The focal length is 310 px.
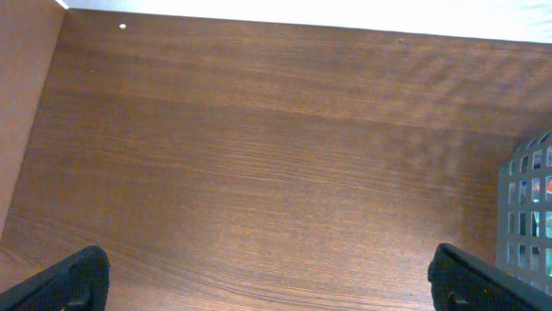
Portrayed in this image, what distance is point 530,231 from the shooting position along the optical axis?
0.341m

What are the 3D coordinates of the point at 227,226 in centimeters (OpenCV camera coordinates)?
(-6.9, 10.2, 44.5)

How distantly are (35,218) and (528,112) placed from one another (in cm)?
75.3

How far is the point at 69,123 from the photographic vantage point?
0.503m

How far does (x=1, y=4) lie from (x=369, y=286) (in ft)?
2.147

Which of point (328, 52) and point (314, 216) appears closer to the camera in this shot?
point (314, 216)

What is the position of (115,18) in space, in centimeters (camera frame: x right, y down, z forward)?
(-27.8, -23.7, 53.4)

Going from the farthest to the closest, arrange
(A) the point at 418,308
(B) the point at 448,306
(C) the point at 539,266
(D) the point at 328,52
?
(D) the point at 328,52
(A) the point at 418,308
(C) the point at 539,266
(B) the point at 448,306

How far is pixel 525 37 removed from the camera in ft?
1.464

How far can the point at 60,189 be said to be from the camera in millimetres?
483

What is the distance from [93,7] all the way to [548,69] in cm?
73.8

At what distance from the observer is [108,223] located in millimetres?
464

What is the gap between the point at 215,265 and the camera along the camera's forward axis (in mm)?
436

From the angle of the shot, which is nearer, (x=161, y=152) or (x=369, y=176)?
(x=369, y=176)

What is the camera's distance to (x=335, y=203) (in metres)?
0.436

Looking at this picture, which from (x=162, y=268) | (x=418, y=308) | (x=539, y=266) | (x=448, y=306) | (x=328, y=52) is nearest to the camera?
(x=448, y=306)

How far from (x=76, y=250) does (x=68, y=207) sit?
0.066 meters

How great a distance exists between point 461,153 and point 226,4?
41.4cm

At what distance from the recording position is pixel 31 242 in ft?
1.544

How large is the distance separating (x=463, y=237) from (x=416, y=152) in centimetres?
12.9

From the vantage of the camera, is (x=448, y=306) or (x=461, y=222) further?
(x=461, y=222)

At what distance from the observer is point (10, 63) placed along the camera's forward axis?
468 millimetres

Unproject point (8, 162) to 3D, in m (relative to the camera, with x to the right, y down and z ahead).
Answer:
(-0.413, 0.010, 0.478)
